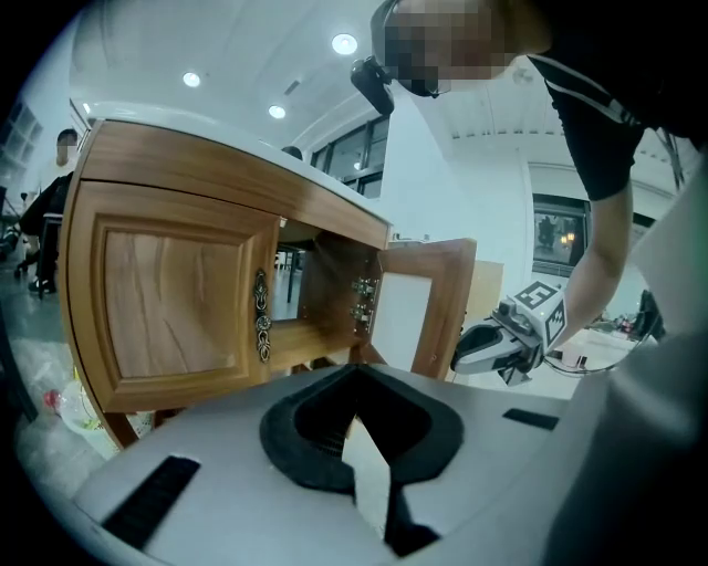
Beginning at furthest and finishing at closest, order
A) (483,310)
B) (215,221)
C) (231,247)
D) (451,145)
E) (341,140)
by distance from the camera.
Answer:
(341,140) > (451,145) > (483,310) > (231,247) > (215,221)

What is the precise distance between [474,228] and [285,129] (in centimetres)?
642.5

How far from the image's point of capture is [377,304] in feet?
1.39

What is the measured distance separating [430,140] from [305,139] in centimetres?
452.1

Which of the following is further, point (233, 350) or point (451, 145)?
point (451, 145)

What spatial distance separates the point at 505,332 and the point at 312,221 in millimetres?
348

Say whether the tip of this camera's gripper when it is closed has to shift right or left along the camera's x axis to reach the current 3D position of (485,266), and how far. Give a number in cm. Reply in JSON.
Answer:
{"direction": "right", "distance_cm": 159.4}

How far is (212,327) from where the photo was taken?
176 millimetres

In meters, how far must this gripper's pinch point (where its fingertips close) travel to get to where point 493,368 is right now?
0.20

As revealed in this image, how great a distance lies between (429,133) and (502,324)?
3516mm

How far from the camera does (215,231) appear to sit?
16.3cm

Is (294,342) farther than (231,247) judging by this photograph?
Yes

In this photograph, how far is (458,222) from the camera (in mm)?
2013

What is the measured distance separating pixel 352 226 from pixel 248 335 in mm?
271

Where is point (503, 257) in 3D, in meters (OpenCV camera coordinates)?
(1.817, -0.259, 1.620)

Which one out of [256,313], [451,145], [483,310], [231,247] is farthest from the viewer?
[451,145]

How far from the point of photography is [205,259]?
0.16m

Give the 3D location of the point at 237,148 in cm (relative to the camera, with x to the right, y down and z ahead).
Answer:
(-15.1, -16.8, 15.5)

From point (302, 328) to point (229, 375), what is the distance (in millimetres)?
287

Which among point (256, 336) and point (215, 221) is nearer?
point (215, 221)

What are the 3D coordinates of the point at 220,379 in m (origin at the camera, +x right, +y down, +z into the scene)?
(-0.192, 0.146, 0.178)

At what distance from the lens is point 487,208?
69.09 inches

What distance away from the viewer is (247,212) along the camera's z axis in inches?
7.34

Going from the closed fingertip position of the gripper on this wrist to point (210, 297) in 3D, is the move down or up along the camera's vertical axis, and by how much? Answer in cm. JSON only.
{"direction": "up", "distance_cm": 2.8}

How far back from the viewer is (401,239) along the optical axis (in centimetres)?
195.2

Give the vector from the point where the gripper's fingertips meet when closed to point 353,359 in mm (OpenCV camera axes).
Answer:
(-11, 187, 351)

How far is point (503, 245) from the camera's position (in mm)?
1623
